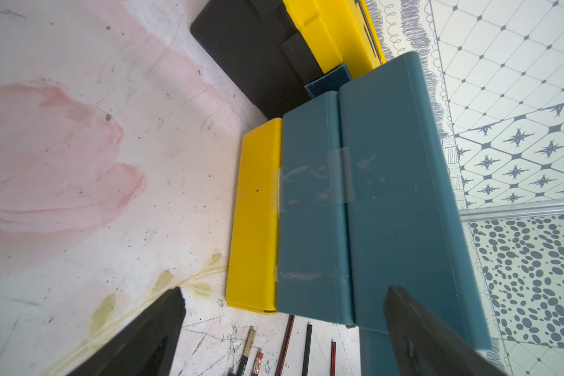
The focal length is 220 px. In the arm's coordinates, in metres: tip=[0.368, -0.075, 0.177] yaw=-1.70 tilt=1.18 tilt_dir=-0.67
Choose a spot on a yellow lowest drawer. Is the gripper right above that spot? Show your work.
Yellow lowest drawer: at (253, 256)
Going straight down, the gripper lands at: (140, 295)
Gap right in the image ≈ 0.083 m
Gap up in the image ≈ 0.033 m
Image right, in the arm's axes = (cos(yaw), sin(yaw)) = (cos(-1.70), sin(-1.70)) = (-0.129, -0.992)
Image up, in the arm's axes = (-sin(yaw), cos(yaw)) = (0.992, -0.129)
Move = gap right × image right + gap up × image up = 0.083 × (-0.129, -0.992) + 0.033 × (0.992, -0.129) = (0.022, -0.087) m
Target = tip + move = (0.368, -0.075) + (0.022, -0.087) = (0.390, -0.162) m
Length of the move = √(0.022² + (-0.087)²) = 0.090 m
Lined up (within 0.02 m)? 0.090 ≥ 0.02, so no
